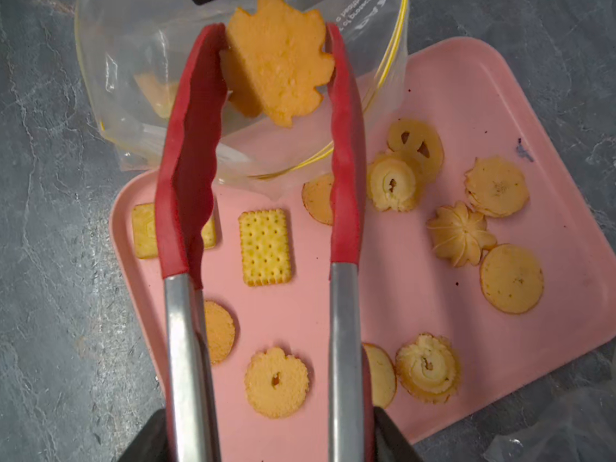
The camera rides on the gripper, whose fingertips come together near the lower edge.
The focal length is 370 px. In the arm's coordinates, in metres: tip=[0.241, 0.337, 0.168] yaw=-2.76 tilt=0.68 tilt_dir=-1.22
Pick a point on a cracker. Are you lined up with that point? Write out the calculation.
Cracker: pixel (263, 227)
Where the gripper would land if lowered vertically: (266, 364)
Offset right in the picture: about -0.004 m
Offset up in the picture: about 0.084 m
Picture right, in the arm's axes = (cos(yaw), sin(yaw)) = (cos(-2.76), sin(-2.76)) = (-0.928, -0.372)
Picture up, in the arm's axes = (-sin(yaw), cos(yaw)) = (0.372, -0.928)
Move = offset right * picture right + offset up * picture up = -0.004 * (-0.928, -0.372) + 0.084 * (0.372, -0.928) = (0.035, -0.076) m
Target = tip + move = (0.241, 0.337) + (0.035, -0.076) = (0.276, 0.261) m
Length of the move = sqrt(0.035^2 + (-0.076)^2) = 0.084 m
Lined up (within 0.02 m)? 0.084 >= 0.02, so no
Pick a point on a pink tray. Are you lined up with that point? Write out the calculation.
Pink tray: pixel (418, 295)
Where the gripper would land if lowered vertically: (266, 364)
Offset right in the picture: about 0.104 m
Offset up in the picture: about 0.042 m
Picture right, in the arm's axes = (cos(yaw), sin(yaw)) = (cos(-2.76), sin(-2.76)) = (-0.928, -0.372)
Picture up, in the arm's axes = (-sin(yaw), cos(yaw)) = (0.372, -0.928)
Move = offset right * picture right + offset up * picture up = 0.104 * (-0.928, -0.372) + 0.042 * (0.372, -0.928) = (-0.081, -0.078) m
Target = tip + move = (0.241, 0.337) + (-0.081, -0.078) = (0.160, 0.259) m
Length of the move = sqrt((-0.081)^2 + (-0.078)^2) = 0.112 m
Lined up (within 0.02 m)? 0.112 >= 0.02, so no
